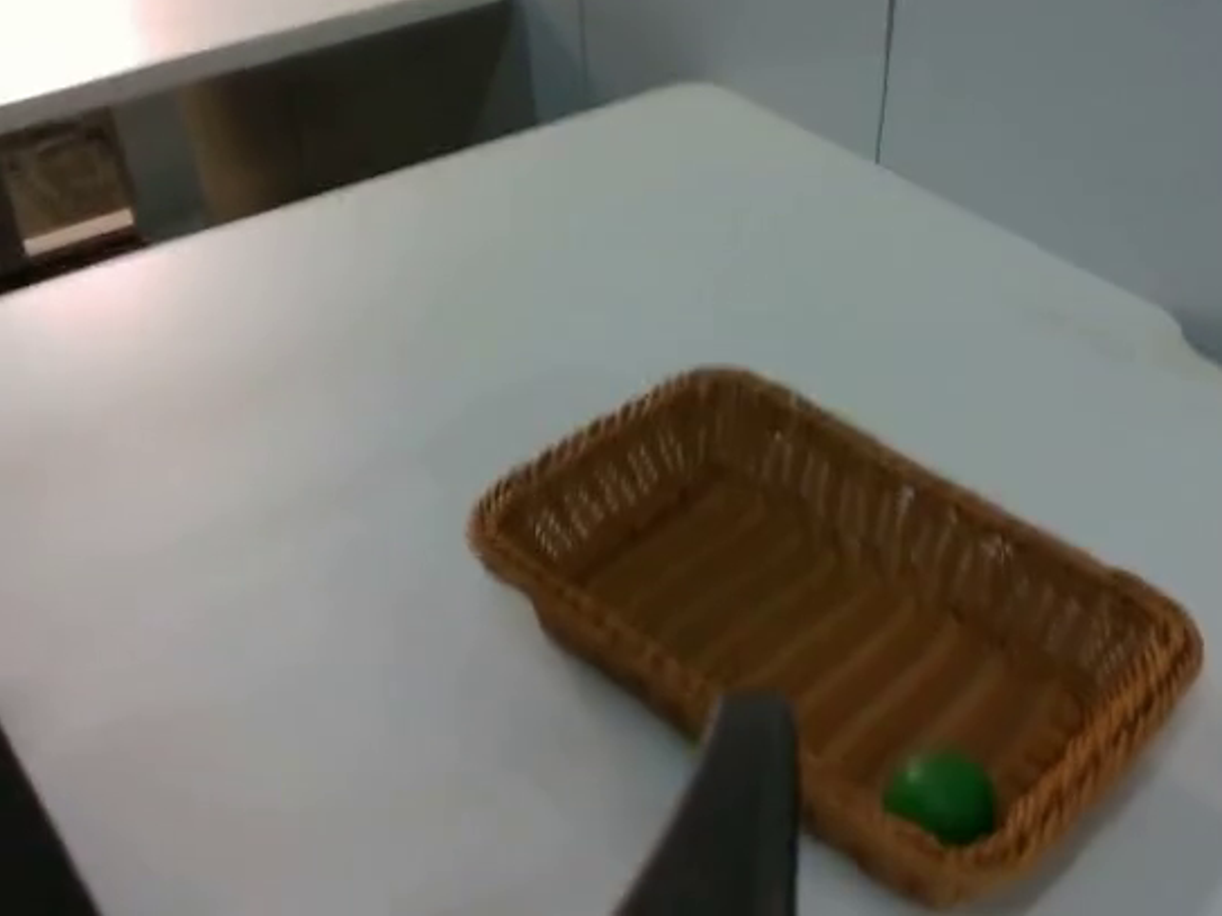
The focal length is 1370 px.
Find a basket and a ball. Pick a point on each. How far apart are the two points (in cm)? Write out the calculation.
Basket: at (671, 399), depth ~ 70.3 cm
Ball: at (939, 793), depth ~ 51.8 cm
Difference across the image ~ 18.4 cm
Depth difference = 70.3 - 51.8 = 18.5 cm
Total distance = sqrt(difference across the image**2 + depth difference**2) = sqrt(18.4**2 + 18.5**2) = 26.1 cm
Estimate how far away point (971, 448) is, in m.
0.775
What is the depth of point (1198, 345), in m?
0.898
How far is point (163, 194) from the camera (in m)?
1.631
